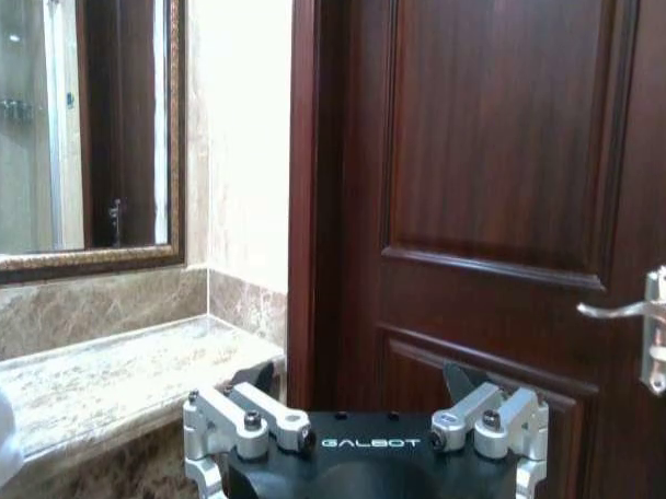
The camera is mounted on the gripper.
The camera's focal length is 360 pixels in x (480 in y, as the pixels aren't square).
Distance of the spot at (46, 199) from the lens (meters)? The estimated depth of the spot at (46, 199) from the camera is 2.065 m.
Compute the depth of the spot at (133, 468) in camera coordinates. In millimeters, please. The distance between the lens and the spot at (133, 468) is 647 mm.
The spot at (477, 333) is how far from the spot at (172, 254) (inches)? The distance separating the spot at (172, 254) and the spot at (477, 333) is roughly 31.5 in.
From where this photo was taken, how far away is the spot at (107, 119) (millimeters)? The distance between the lens and the spot at (107, 119) is 1709 mm.
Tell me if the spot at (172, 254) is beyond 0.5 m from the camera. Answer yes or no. yes
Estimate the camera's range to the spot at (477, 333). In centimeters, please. The z-distance from the camera to the spot at (477, 333) is 68.0 cm.
